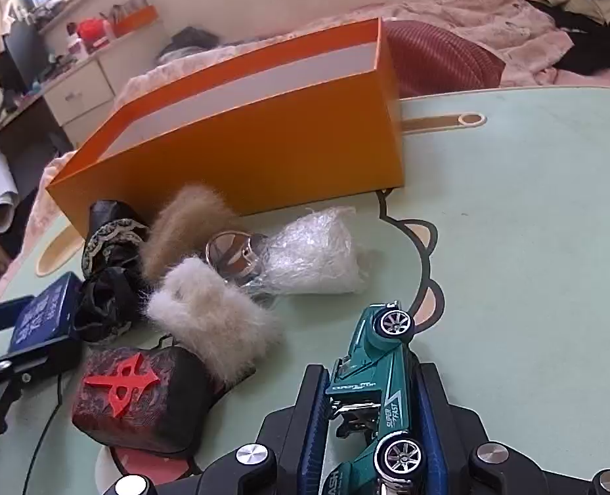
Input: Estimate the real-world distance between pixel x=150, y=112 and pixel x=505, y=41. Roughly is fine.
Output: around 29 inches
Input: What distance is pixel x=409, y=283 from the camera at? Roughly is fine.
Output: around 6 inches
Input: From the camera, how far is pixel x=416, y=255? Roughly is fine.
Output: around 7 inches
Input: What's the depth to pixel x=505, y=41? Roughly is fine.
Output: around 27 inches
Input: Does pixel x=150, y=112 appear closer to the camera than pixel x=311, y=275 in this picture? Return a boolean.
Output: false
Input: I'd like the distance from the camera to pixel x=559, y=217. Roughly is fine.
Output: around 6 inches
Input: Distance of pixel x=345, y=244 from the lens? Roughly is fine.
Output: around 6 inches
